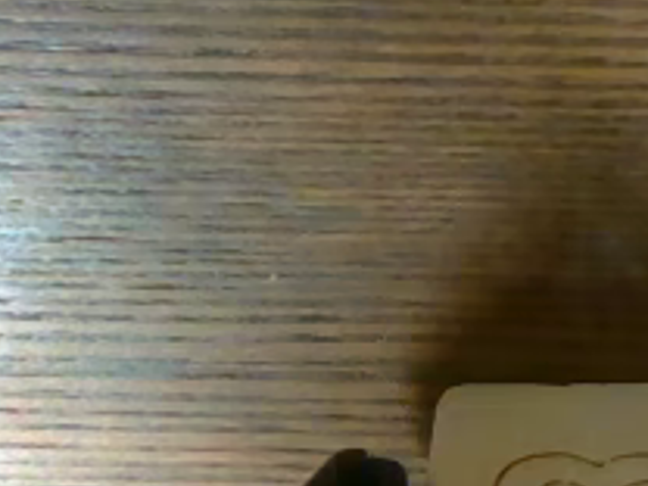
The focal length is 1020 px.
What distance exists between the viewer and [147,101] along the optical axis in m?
0.090

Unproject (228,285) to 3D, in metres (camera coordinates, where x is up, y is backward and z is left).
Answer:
(-0.004, -0.099, 0.008)

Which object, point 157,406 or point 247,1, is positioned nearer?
point 247,1

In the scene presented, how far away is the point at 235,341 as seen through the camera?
0.336ft

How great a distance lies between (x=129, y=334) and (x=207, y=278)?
0.035 ft

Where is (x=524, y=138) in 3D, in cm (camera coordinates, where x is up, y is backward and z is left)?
(0.9, -8.5, -1.7)

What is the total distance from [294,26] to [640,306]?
0.040 m

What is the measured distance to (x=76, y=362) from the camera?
0.107 meters

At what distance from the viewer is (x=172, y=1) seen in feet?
0.278

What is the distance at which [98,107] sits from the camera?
9.2cm

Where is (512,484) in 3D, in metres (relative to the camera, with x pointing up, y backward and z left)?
(-0.020, -0.087, -0.016)

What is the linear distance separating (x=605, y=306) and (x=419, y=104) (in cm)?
2.6

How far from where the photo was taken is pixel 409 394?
10.2 centimetres

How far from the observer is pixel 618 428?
0.090m

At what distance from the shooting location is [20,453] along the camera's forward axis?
0.379 feet

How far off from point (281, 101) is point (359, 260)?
1.7cm

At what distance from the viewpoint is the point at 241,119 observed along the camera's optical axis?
89 mm

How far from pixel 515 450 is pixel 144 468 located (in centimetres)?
4.2

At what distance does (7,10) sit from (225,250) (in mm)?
27
